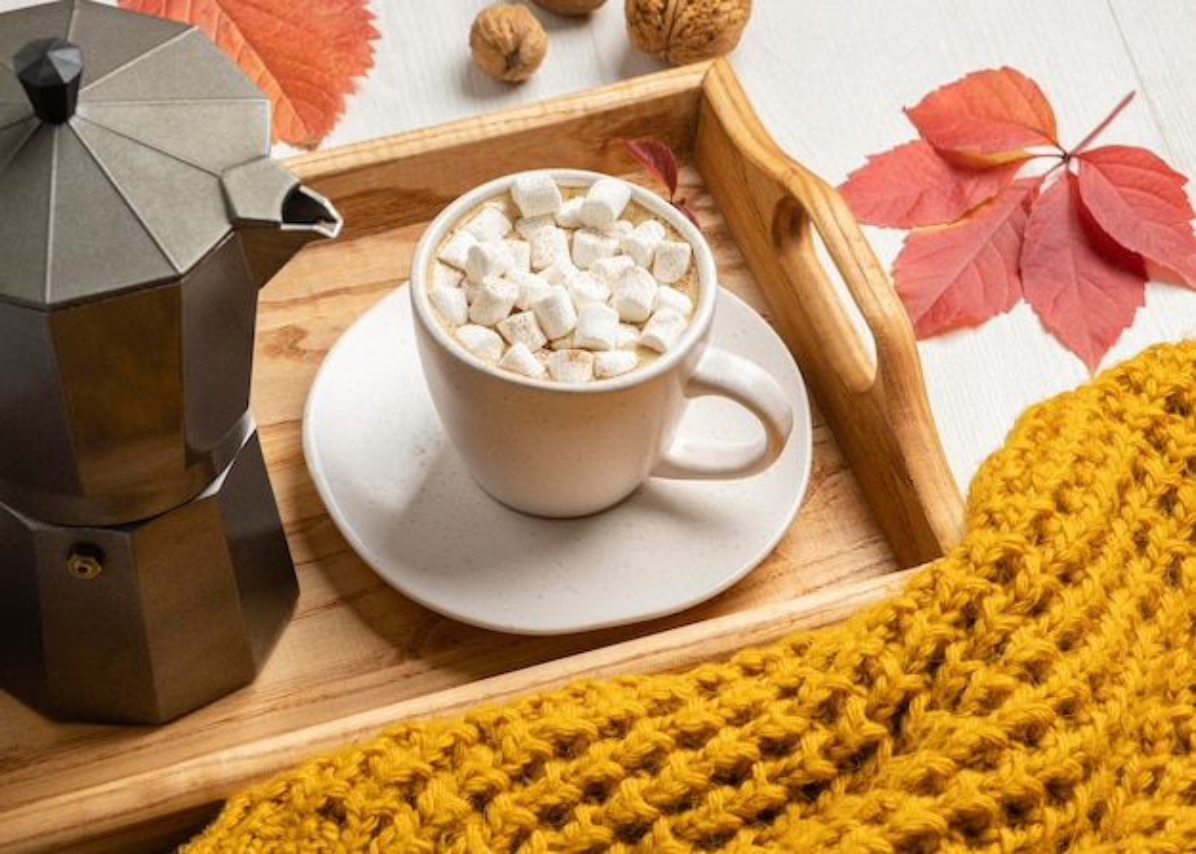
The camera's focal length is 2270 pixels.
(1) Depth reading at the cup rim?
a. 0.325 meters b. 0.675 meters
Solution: b.
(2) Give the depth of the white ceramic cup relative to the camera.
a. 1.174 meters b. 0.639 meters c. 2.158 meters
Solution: b.
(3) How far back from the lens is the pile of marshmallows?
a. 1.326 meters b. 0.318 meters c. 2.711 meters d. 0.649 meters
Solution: d.
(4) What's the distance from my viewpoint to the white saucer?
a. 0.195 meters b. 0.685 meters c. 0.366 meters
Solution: b.
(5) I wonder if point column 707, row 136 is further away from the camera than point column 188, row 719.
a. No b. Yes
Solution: b.
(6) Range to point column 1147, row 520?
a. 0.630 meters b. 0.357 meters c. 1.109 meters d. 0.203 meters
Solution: a.
